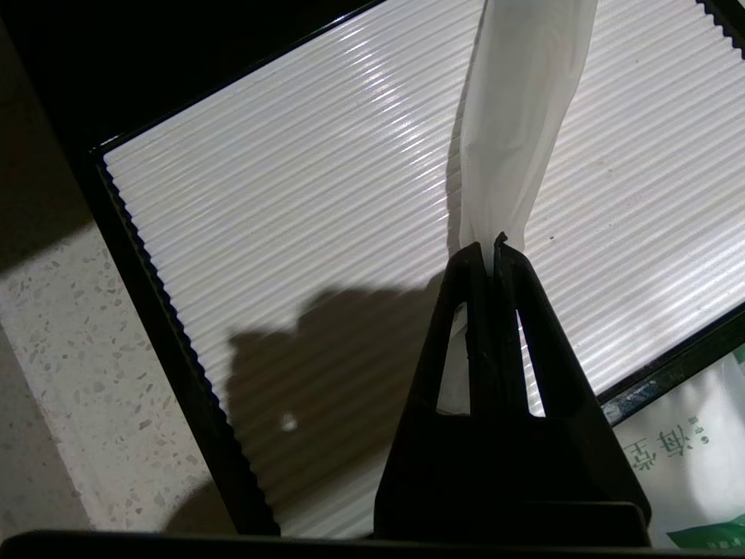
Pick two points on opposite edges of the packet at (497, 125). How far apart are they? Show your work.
Actual size ≈ 3.1 cm
Edges: (463, 118), (555, 139)
Size in pixels = √((555 - 463)² + (139 - 118)²) = 94 px
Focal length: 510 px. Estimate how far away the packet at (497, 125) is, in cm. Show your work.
Distance from the camera = focal length × actual size / size in pixels = 510 × 3.1 / 94 = 16.8 cm
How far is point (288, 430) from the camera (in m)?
0.15
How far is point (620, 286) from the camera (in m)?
0.15
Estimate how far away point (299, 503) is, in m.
0.14
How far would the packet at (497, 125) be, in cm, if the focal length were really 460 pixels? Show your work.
Distance from the camera = focal length × actual size / size in pixels = 460 × 3.1 / 94 = 15.2 cm
